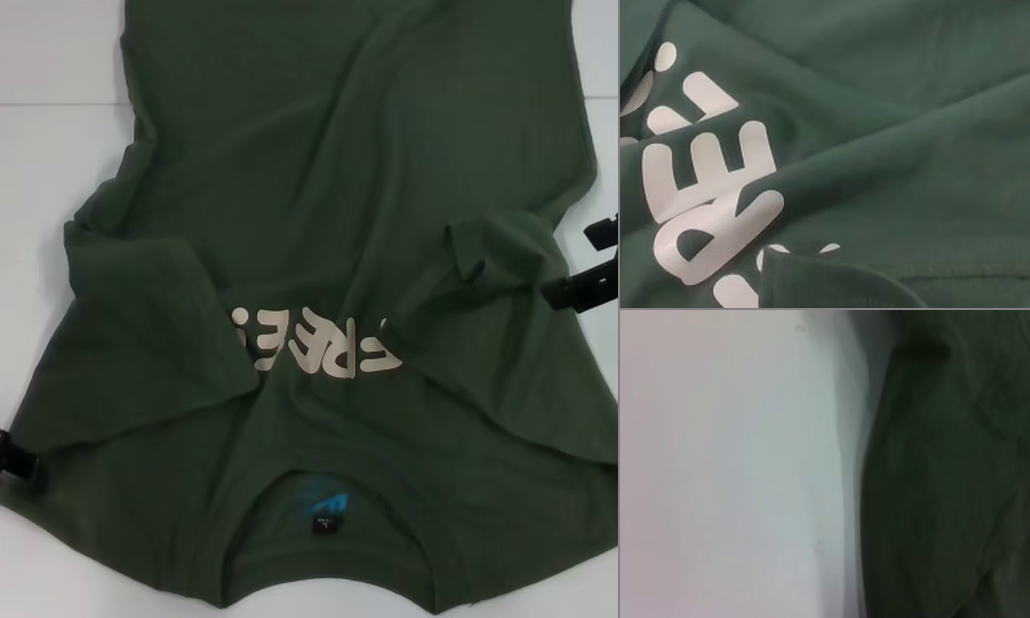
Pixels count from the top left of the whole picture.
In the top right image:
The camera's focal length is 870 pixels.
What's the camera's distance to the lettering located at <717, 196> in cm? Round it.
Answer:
35 cm.
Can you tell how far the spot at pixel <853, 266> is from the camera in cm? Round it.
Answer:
30 cm.
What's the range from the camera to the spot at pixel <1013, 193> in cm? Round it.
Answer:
34 cm.
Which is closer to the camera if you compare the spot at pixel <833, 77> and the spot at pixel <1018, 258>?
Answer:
The spot at pixel <1018, 258>.
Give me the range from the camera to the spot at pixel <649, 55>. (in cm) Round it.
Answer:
39 cm.
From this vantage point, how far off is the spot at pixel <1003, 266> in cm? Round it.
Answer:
32 cm.
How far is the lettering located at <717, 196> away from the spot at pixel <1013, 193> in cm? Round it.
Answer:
12 cm.
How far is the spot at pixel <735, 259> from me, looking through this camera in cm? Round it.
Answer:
34 cm.
